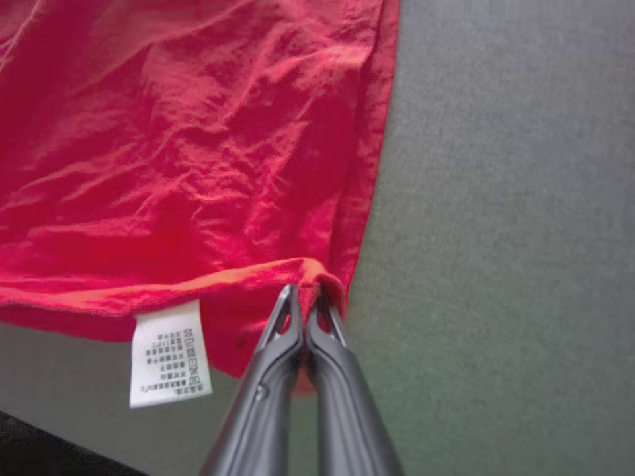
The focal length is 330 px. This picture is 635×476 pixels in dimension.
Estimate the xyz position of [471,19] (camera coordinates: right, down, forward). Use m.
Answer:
(0.091, -0.130, 0.195)

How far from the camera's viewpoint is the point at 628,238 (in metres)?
0.165

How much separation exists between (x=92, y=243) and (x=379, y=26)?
8.29 inches

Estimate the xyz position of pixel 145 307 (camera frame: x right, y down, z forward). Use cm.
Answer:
(-7.8, 3.2, 14.4)

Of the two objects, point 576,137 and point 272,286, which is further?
point 576,137

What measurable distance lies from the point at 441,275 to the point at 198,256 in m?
0.125

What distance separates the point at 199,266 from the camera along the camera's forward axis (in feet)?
0.560

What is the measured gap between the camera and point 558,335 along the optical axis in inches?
6.33

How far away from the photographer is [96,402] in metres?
0.180

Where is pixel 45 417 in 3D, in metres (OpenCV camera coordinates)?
(-0.164, 0.109, 0.184)

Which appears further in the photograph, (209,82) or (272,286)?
(209,82)

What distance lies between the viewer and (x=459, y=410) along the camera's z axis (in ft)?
0.540

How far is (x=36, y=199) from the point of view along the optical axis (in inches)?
7.30

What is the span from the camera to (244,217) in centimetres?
17.4

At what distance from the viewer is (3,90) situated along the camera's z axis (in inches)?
7.43

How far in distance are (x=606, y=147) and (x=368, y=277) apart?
13.9cm

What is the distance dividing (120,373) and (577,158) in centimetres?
27.5

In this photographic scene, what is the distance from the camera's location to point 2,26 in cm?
21.3

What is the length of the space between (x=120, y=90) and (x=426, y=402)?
24.9 centimetres

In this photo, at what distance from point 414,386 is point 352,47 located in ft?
0.610
